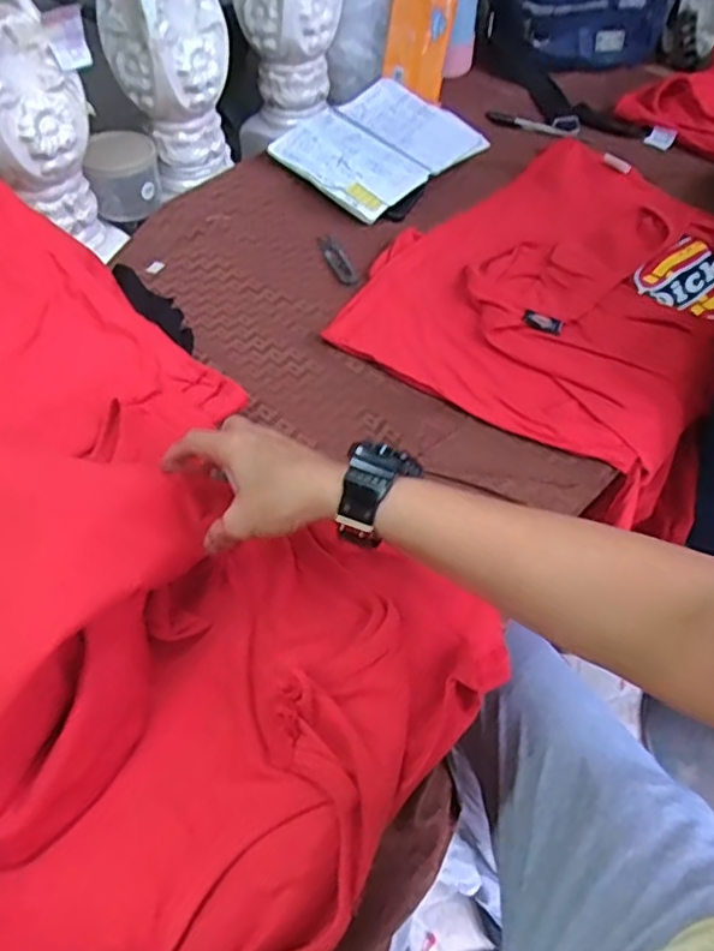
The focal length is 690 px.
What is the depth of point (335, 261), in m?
0.81
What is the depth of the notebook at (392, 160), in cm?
92.4
